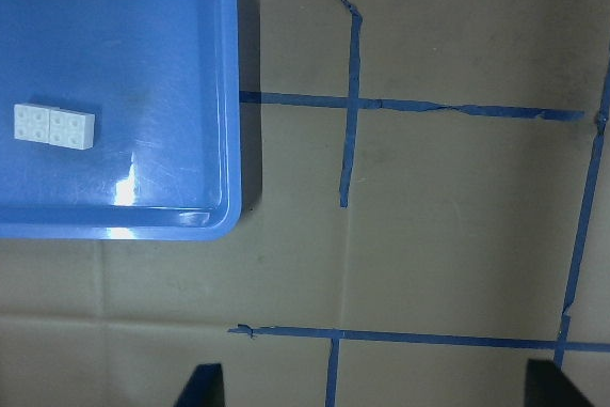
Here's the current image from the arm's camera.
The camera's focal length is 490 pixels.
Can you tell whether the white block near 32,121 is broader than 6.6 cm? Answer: No
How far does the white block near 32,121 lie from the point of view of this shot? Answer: Its depth is about 0.451 m.
